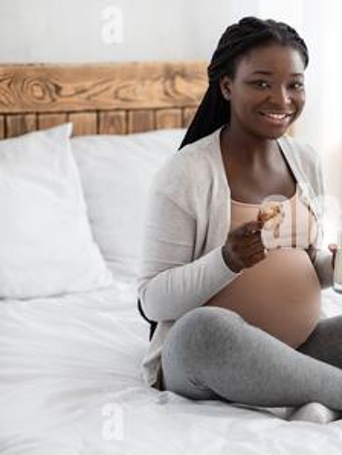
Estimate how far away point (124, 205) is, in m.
3.95
